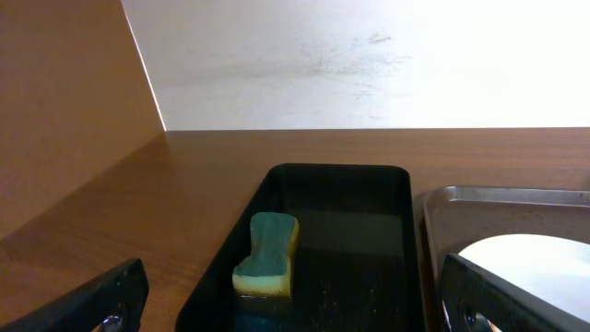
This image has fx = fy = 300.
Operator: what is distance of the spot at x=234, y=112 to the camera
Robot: 65.7 centimeters
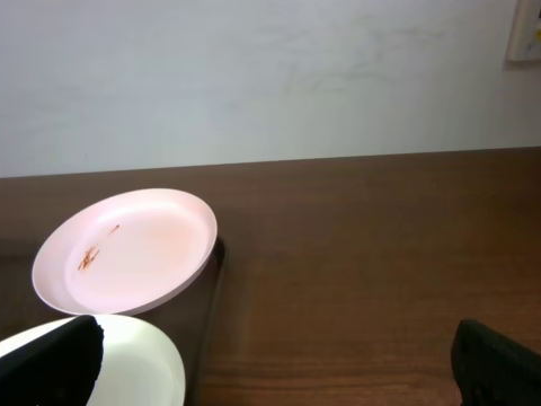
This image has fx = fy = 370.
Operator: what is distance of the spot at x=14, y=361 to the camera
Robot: 6.8 centimeters
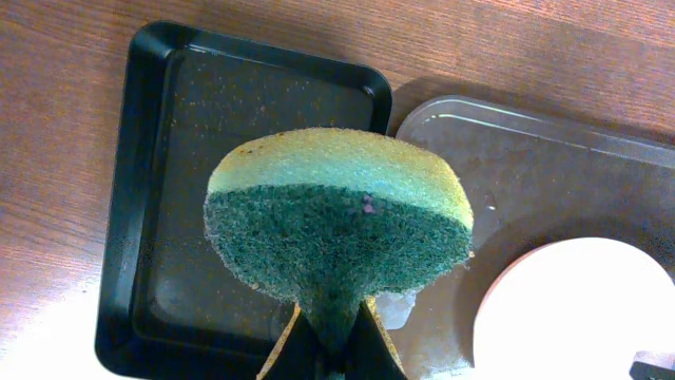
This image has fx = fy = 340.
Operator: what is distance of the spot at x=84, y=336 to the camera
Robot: 30.6 centimeters
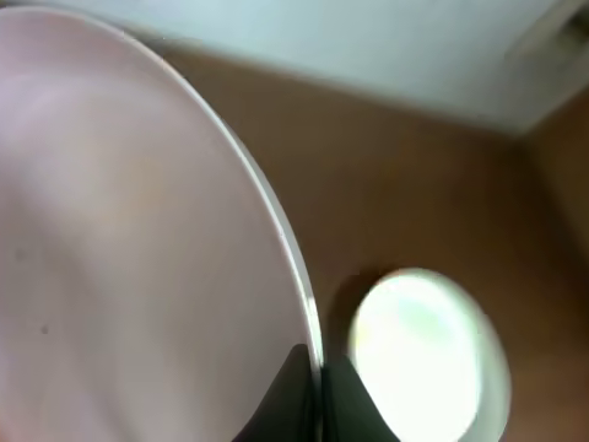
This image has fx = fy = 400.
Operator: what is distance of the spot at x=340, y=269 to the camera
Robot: 43.4 centimeters
